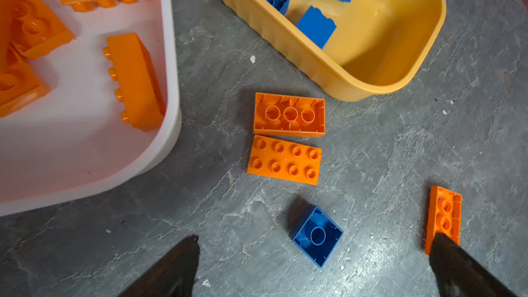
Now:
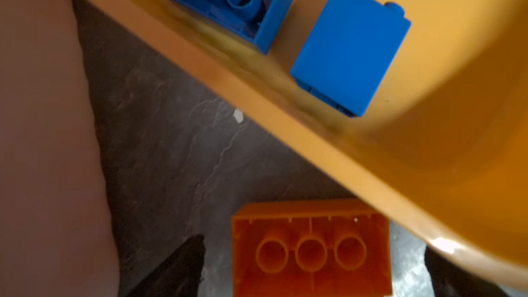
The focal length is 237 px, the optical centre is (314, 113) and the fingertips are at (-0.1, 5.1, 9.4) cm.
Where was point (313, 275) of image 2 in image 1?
[290, 123]
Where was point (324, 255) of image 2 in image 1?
[297, 115]
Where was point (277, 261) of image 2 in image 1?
[275, 116]
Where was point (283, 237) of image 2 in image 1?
[278, 105]
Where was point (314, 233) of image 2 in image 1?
[292, 106]
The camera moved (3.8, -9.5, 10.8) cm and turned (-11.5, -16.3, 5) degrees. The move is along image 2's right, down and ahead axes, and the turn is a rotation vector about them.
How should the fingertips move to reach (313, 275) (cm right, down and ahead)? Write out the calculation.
In image 1: (290, 123)
Lens distortion: small
With the camera's turn undone = (290, 123) rotated by (11.5, 16.3, -5) degrees = (357, 74)
Disparity in y = 74 - 275 = -201 px
Pixels from centre = 74 - 113 = -39 px
Depth = (focal length * move down - pixels from centre * move ahead) / disparity = (237 * (-9.5) - (-39) * 10.8) / (-201) = (-2251.5 - (-421.2)) / (-201) = -1830.3 / (-201) = 9.1 cm
Right of the camera: about -0.1 cm
Down from the camera: about 5.8 cm
From the fingertips = (right, down, depth) - fingertips = (-0.1, 5.8, 9.1) - (-0.1, 5.1, 9.4) = (0.0, 0.7, -0.3) cm
Would the fingertips close on that exact spot? yes
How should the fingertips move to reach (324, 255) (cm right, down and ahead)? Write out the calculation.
In image 1: (297, 115)
Lens distortion: small
With the camera's turn undone = (297, 115) rotated by (11.5, 16.3, -5) degrees = (364, 65)
Disparity in y = 65 - 255 = -190 px
Pixels from centre = 65 - 113 = -48 px
Depth = (focal length * move down - pixels from centre * move ahead) / disparity = (237 * (-9.5) - (-48) * 10.8) / (-190) = (-2251.5 - (-518.4)) / (-190) = -1733.1 / (-190) = 9.1 cm
Right of the camera: about 0.4 cm
Down from the camera: about 5.1 cm
From the fingertips = (right, down, depth) - fingertips = (0.4, 5.1, 9.1) - (-0.1, 5.1, 9.4) = (0.5, 0.0, -0.3) cm
Would the fingertips close on that exact spot? yes
